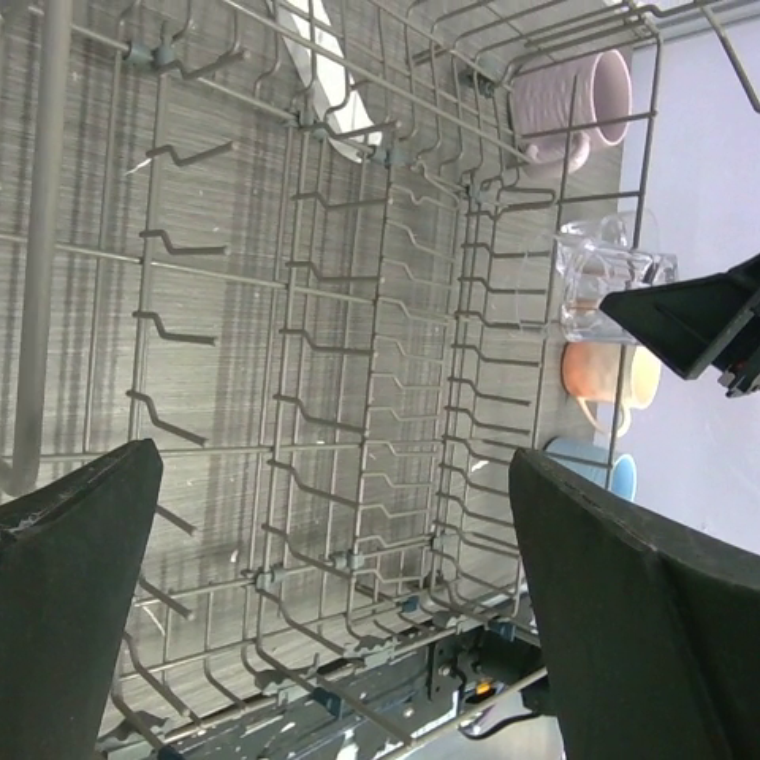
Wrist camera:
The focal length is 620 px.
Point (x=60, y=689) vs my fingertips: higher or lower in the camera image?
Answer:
Lower
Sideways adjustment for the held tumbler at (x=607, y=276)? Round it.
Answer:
0.18 m to the right
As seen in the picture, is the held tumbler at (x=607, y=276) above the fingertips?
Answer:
Yes
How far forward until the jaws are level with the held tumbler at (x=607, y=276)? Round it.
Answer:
0.24 m
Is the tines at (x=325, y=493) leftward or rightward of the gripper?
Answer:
Left
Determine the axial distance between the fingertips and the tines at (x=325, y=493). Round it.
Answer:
0.16 m
